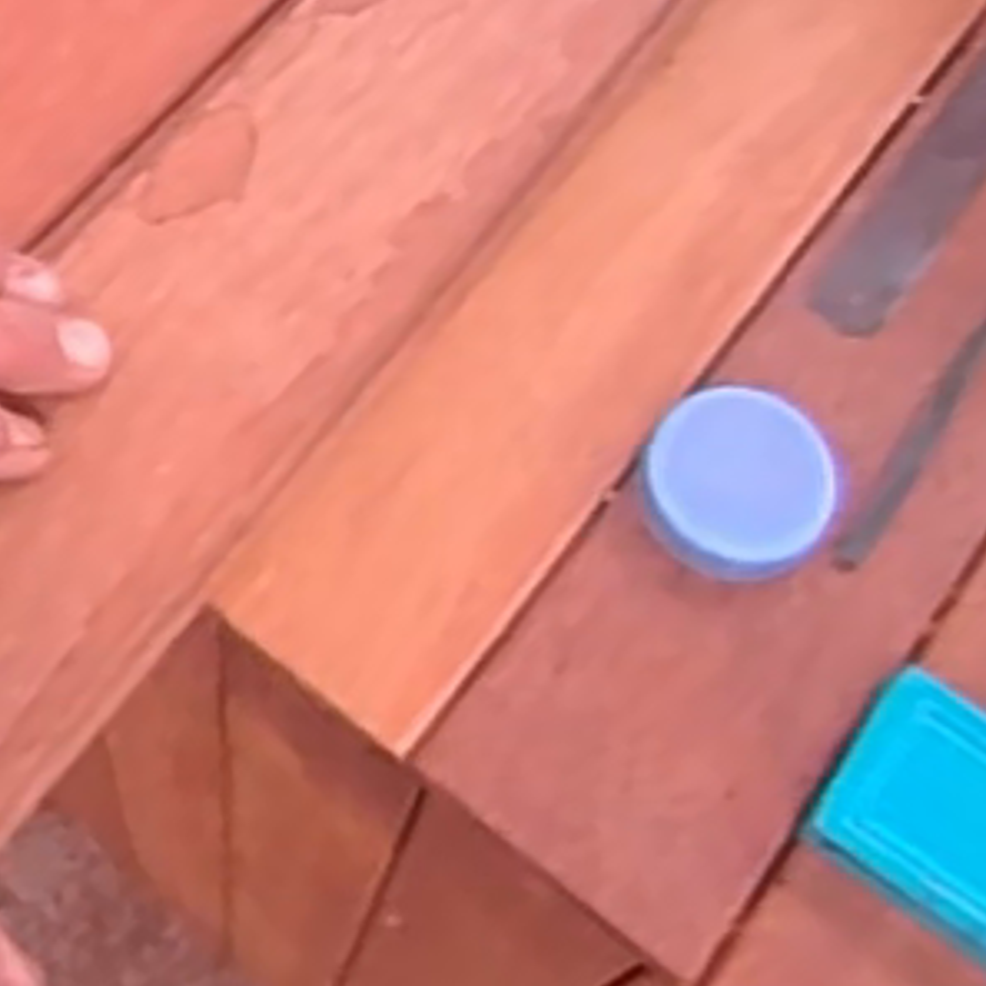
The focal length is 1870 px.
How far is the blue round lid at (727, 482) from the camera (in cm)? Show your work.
Edge pixels: (638, 482), (841, 482)
Actual size ≈ 4.2 cm
Size in pixels = 841 − 638 = 203 px
Depth = focal length × actual size / size in pixels = 1870 × 4.2 / 203 = 38.7 cm
